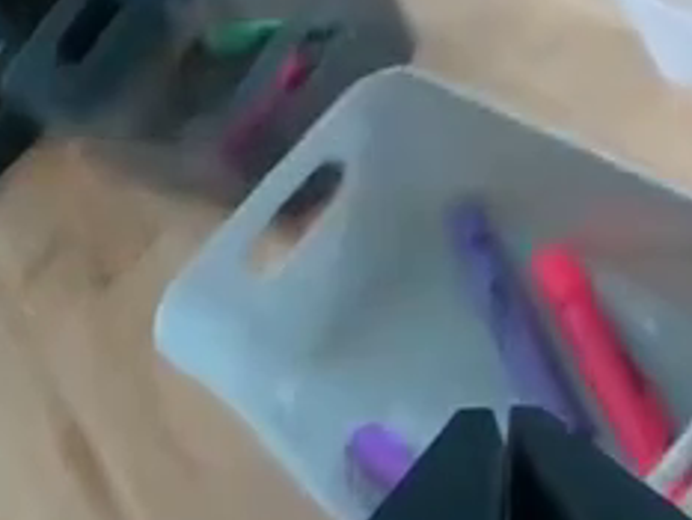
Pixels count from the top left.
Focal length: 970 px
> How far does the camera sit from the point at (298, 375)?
40.2cm.
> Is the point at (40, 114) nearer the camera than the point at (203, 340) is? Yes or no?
No.
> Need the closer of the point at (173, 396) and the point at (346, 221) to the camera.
The point at (346, 221).
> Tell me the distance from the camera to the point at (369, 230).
40.4cm.
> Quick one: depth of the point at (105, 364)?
49.6cm.
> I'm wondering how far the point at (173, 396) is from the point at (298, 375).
8.4cm.
